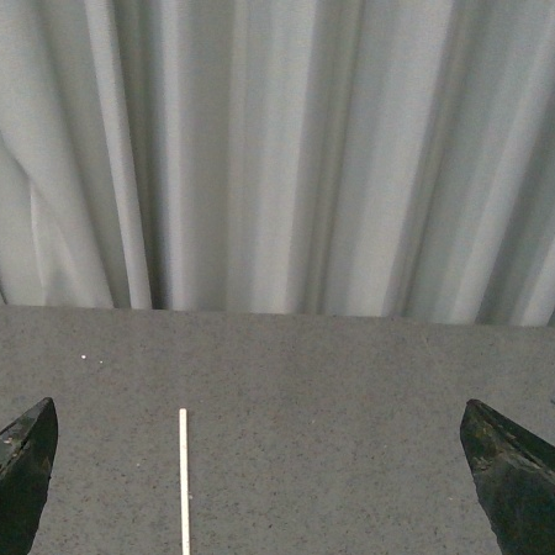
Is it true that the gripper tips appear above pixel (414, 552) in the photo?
Yes.

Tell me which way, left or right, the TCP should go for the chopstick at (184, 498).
Looks like left.

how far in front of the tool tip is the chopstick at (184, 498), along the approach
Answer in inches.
Around 7.8 in forward.

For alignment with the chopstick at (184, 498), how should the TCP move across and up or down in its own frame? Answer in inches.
The gripper should go 1.2 in left and 11.0 in down.

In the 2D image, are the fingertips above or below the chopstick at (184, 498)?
In the 2D image, the fingertips are above the chopstick at (184, 498).

